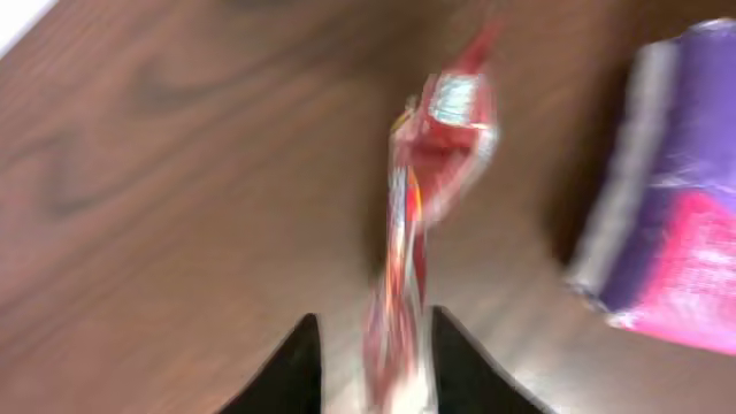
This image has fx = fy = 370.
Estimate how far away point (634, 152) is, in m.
0.173
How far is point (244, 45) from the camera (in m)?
0.214
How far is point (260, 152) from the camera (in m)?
0.220
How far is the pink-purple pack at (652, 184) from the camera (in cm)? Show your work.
Real size ≈ 13.3 cm
Opposite edges: (652, 44), (652, 335)
Size in pixels = 335 − 44 = 291 px
Depth = focal length × real size ÷ size in pixels = 370 × 13.3 ÷ 291 = 16.9 cm
